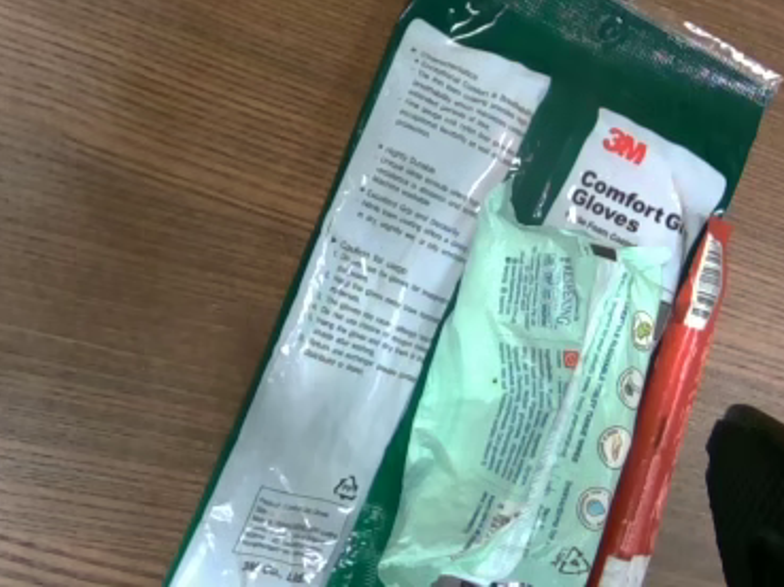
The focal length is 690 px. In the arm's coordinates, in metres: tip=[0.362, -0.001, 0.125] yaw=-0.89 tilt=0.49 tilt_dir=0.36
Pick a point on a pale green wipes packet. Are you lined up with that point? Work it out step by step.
Pale green wipes packet: at (521, 434)
Where the gripper would land: (282, 318)
Gap right in the image ≈ 0.066 m
Gap up in the image ≈ -0.030 m
Image right, in the arm's axes = (cos(yaw), sin(yaw)) = (cos(-0.89), sin(-0.89)) = (0.629, -0.777)
Image up, in the arm's axes = (-sin(yaw), cos(yaw)) = (0.777, 0.629)
Move = gap right × image right + gap up × image up = 0.066 × (0.629, -0.777) + (-0.030) × (0.777, 0.629) = (0.018, -0.070) m
New position = tip + move = (0.362, -0.001) + (0.018, -0.070) = (0.380, -0.071) m
Distance to move = √(0.018² + (-0.070)²) = 0.072 m
Lined up (within 0.02 m)? 0.072 ≥ 0.02, so no
